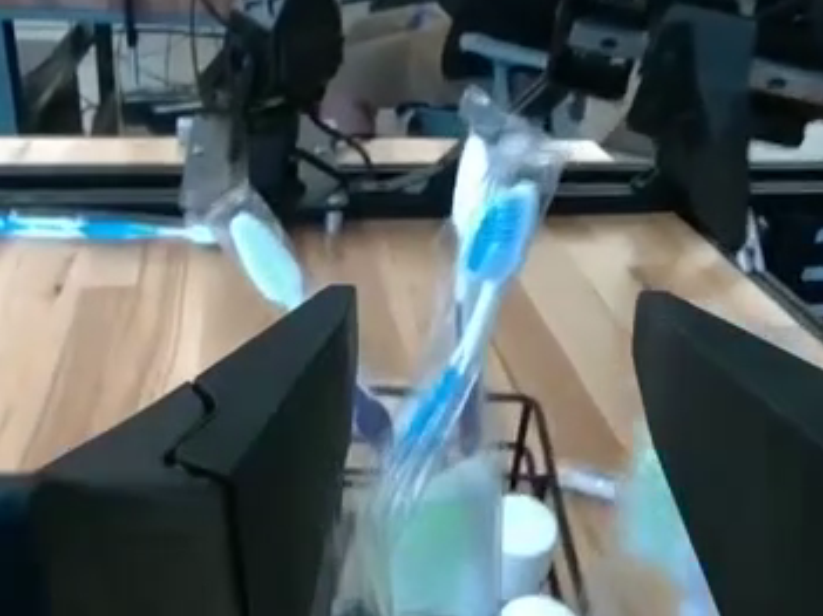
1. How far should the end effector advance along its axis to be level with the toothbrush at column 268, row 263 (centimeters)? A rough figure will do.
12 centimeters
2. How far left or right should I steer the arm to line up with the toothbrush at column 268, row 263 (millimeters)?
left by 62 millimeters
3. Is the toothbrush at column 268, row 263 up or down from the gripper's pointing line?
down
